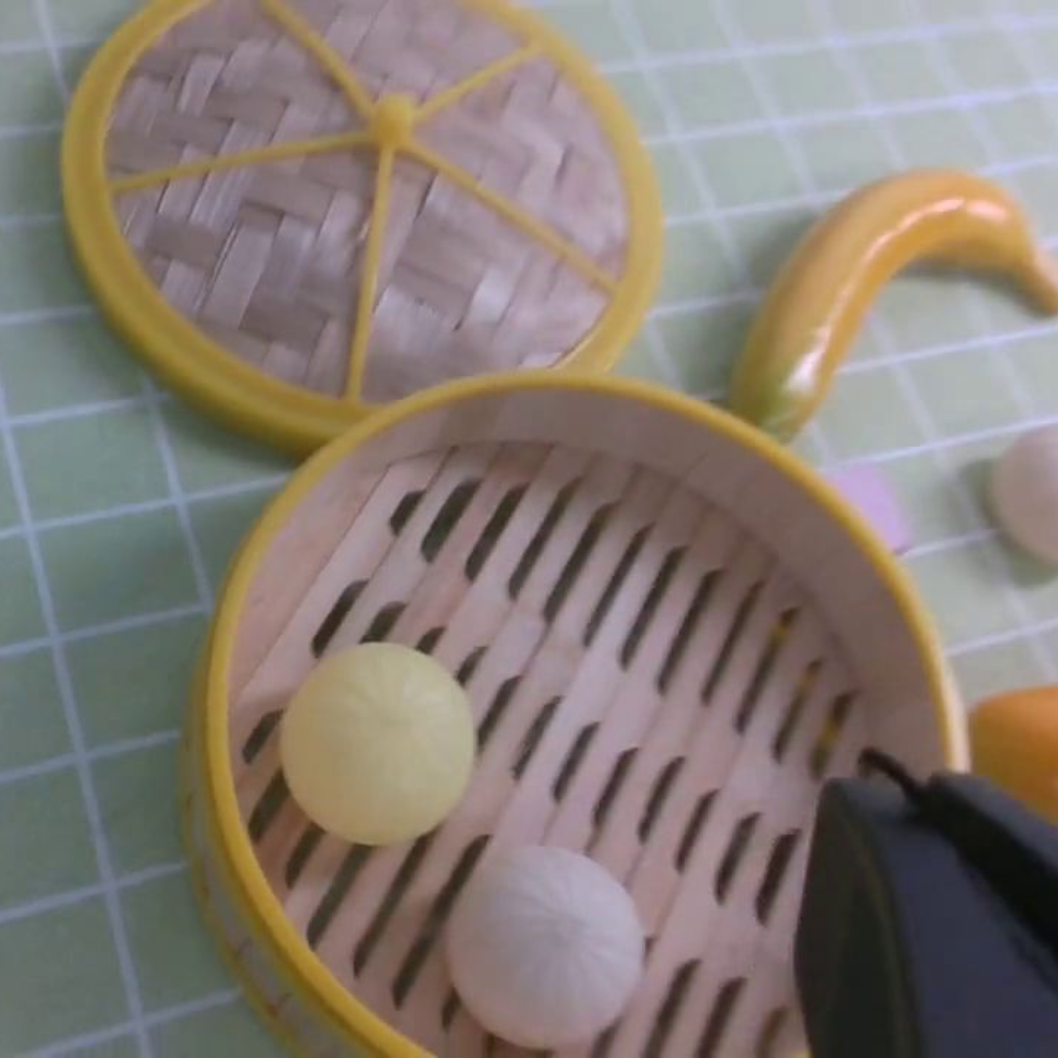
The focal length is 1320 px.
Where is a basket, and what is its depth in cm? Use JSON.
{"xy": [551, 526], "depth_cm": 42.9}
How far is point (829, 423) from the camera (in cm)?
50.7
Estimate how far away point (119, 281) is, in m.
0.440
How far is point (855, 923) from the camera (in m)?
0.101
